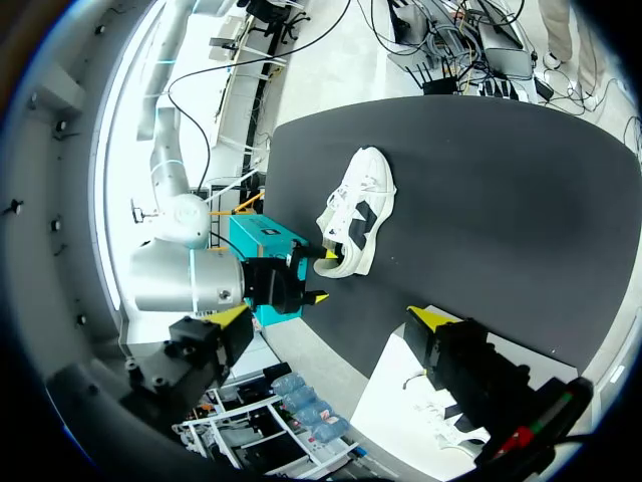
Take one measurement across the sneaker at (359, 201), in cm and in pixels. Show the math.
Real size ~ 27.6 cm
Edges: (331, 277), (379, 151)
Size in pixels = sqrt((379 - 331)**2 + (277 - 151)**2) = 135 px
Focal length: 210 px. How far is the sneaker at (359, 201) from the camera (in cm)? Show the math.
Depth = focal length * real size / size in pixels = 210 * 27.6 / 135 = 42.9 cm
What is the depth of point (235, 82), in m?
2.493
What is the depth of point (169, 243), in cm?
25.5
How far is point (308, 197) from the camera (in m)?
0.647
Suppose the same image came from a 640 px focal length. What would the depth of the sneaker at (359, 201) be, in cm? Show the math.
Depth = focal length * real size / size in pixels = 640 * 27.6 / 135 = 130.8 cm
